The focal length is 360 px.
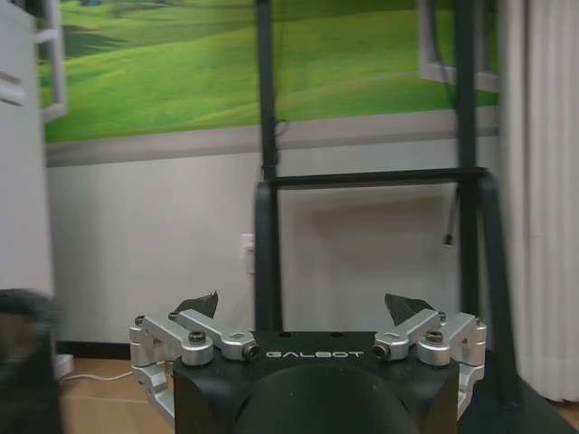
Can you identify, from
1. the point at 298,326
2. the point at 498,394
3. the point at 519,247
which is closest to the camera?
the point at 498,394

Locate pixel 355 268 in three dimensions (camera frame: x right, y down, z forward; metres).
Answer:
(0.214, 0.151, 1.084)

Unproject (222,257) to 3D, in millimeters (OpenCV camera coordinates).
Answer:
(-205, 123, 1155)

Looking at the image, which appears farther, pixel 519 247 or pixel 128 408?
pixel 128 408

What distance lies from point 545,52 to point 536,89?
8.7cm

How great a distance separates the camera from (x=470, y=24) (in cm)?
87.9

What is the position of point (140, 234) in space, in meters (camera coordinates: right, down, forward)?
(-0.490, 0.051, 1.200)

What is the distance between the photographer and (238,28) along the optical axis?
1.101 m

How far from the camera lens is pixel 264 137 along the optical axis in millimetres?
967

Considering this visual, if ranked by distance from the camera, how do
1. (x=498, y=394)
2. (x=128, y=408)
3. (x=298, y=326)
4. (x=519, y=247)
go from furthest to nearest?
(x=298, y=326) → (x=128, y=408) → (x=519, y=247) → (x=498, y=394)

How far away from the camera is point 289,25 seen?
107.2 cm

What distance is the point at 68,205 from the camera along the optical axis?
1.238 meters

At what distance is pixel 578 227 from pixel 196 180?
1050mm

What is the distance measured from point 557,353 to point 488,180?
46.9cm

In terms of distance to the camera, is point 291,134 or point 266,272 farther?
point 291,134

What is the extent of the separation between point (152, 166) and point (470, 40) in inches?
39.14

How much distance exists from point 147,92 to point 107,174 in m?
0.308

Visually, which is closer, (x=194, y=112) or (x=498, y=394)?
(x=498, y=394)

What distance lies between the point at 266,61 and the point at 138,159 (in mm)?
547

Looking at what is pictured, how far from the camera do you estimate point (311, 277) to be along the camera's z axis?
110.8 cm

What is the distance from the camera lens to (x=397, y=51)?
1025mm

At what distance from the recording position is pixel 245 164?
3.682ft

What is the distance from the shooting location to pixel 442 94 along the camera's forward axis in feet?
3.317
